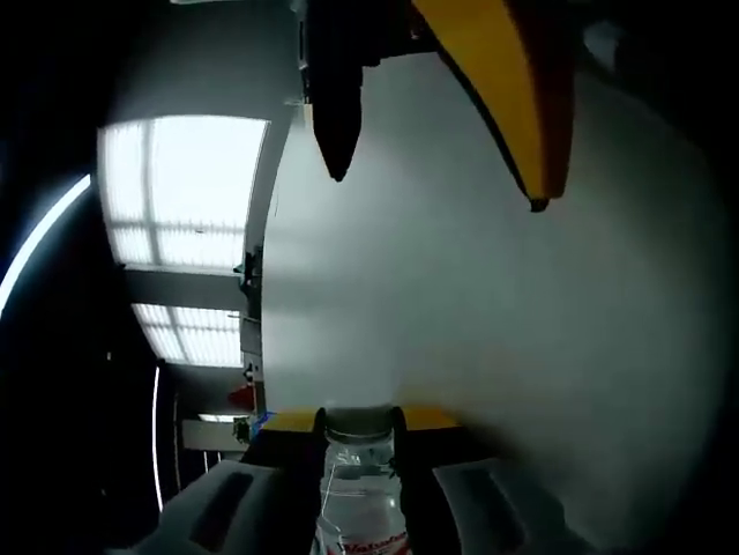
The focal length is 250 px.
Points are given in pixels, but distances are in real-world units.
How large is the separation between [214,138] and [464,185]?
2.148 m

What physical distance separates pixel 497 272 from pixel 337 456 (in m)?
0.109

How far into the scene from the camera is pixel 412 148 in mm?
141

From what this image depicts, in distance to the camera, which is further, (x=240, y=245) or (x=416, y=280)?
(x=240, y=245)

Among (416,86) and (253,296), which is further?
(253,296)

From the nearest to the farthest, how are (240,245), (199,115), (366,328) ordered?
(366,328) < (199,115) < (240,245)

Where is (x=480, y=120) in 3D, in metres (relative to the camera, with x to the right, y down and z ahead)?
(0.057, -0.085, 0.090)

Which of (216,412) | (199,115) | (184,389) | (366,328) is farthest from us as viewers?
(216,412)

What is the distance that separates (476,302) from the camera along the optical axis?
97 mm

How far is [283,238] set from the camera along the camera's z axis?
2.099ft

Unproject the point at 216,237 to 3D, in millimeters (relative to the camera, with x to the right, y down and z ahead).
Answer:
(-1557, -564, 2140)

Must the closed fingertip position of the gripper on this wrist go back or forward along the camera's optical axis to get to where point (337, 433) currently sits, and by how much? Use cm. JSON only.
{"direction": "back", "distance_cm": 2.4}

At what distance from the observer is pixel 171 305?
259.0cm

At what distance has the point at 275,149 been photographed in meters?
1.639

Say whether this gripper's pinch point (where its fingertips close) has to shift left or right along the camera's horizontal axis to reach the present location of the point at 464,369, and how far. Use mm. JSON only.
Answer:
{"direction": "right", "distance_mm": 46}

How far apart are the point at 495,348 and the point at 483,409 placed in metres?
0.027

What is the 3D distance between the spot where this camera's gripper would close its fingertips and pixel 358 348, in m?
0.068

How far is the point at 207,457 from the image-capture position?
3.976 m

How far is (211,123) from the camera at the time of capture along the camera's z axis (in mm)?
1264

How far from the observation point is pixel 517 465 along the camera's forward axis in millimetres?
64

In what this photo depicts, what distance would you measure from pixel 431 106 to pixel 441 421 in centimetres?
17.9

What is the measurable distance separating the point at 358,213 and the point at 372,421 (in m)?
0.167

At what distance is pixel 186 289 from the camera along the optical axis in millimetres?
2476

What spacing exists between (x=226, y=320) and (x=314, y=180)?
3.558m

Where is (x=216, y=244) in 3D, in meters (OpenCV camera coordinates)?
(-1.592, -0.504, 2.199)

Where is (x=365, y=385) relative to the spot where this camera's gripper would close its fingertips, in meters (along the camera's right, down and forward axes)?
(0.001, 0.021, 0.053)

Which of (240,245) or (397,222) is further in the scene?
(240,245)
